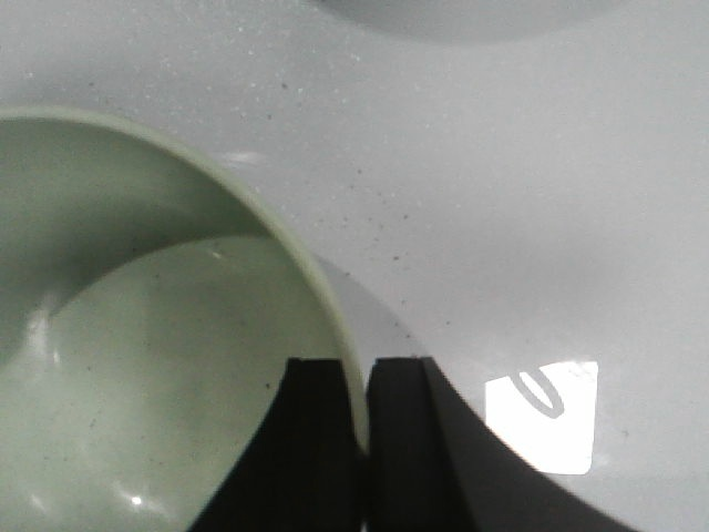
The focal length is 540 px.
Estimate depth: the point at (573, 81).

Approx. 153 mm.

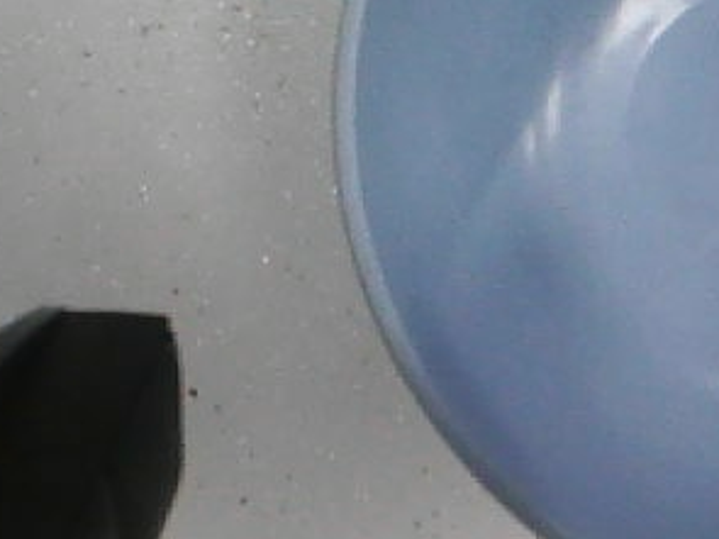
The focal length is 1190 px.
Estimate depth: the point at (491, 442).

Approx. 157 mm.

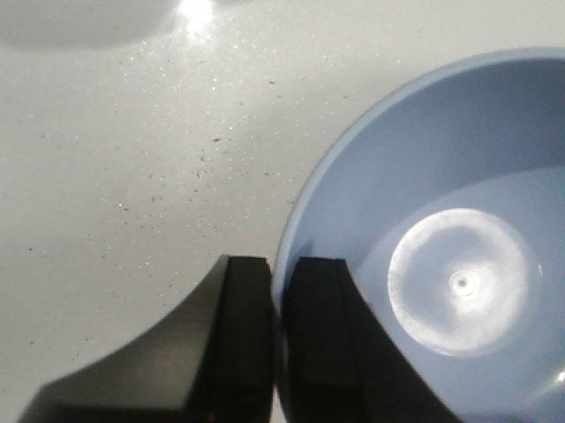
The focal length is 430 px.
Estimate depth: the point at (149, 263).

Approx. 171 mm.

